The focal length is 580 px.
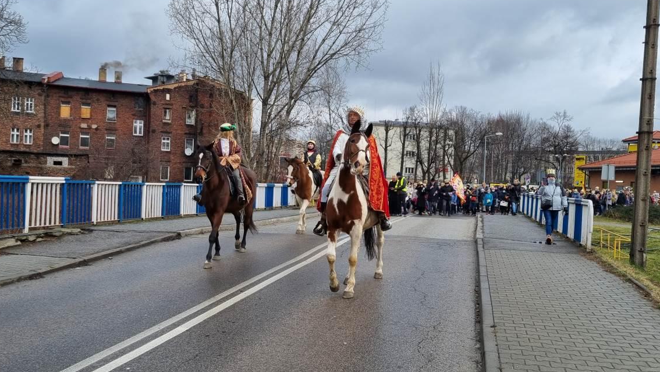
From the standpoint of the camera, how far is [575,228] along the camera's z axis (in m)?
14.9

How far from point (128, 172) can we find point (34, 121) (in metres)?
14.6

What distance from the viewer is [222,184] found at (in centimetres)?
1059

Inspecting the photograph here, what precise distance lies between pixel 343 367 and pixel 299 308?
2.10 meters

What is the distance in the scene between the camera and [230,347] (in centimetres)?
537

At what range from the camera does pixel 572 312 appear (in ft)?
23.3

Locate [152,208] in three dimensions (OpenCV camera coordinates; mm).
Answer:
(-5702, 708, 18529)

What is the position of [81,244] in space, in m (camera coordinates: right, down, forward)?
(-5.06, 1.18, 11.73)

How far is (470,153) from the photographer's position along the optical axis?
236 ft

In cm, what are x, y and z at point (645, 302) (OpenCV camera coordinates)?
(427, 158, 790)

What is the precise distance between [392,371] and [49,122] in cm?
6433

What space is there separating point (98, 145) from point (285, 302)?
61144 mm

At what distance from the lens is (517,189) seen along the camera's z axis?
3238 cm

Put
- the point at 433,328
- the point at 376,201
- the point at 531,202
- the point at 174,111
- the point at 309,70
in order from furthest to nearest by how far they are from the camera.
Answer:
1. the point at 174,111
2. the point at 309,70
3. the point at 531,202
4. the point at 376,201
5. the point at 433,328

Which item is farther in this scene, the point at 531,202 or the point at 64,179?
the point at 531,202

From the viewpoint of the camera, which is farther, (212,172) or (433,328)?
(212,172)

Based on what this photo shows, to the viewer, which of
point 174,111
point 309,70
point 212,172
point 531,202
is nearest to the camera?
point 212,172

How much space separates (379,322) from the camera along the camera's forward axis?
21.1 feet

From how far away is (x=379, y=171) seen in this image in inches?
337

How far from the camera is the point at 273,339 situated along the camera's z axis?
5.68m

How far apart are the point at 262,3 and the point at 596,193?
2289 centimetres

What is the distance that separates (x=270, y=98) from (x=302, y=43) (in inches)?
147

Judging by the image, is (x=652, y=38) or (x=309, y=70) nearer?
(x=652, y=38)
